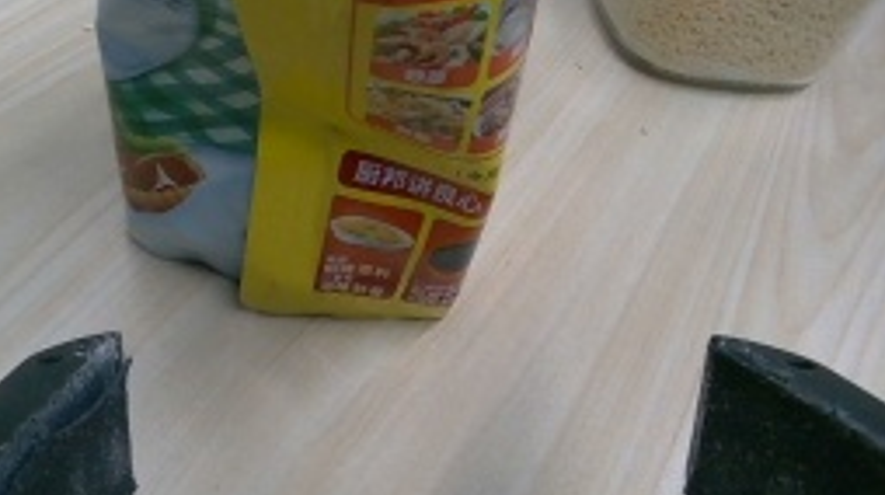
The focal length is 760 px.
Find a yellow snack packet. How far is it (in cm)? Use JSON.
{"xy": [315, 36], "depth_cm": 10.2}
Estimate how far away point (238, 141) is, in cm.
13.3
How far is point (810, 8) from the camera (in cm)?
21.2
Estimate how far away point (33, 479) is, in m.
0.071
